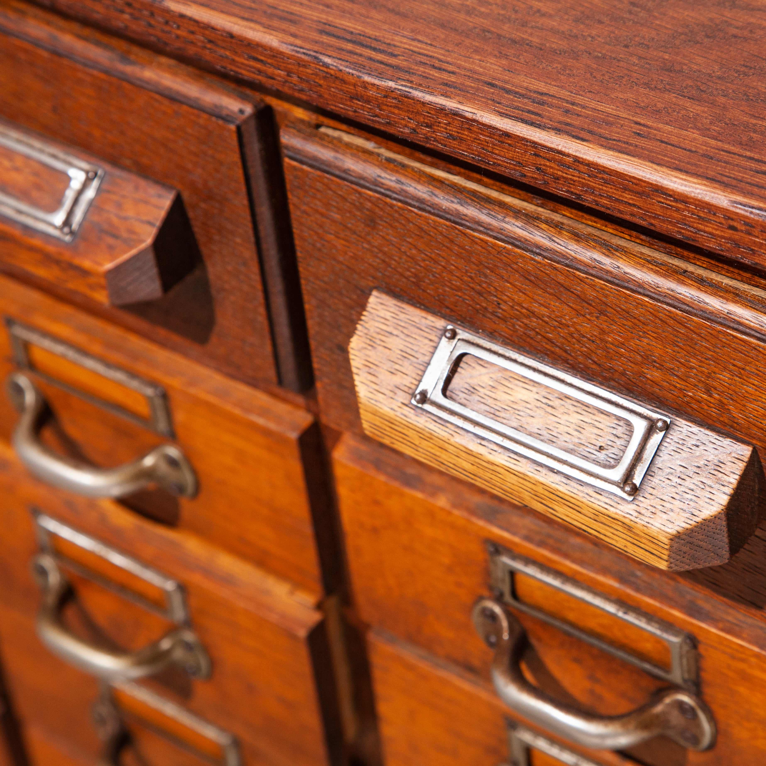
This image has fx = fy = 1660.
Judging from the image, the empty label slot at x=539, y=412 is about 55 millimetres long.
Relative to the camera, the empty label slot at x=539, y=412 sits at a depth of 488 millimetres.
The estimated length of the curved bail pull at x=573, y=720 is 87 millimetres.
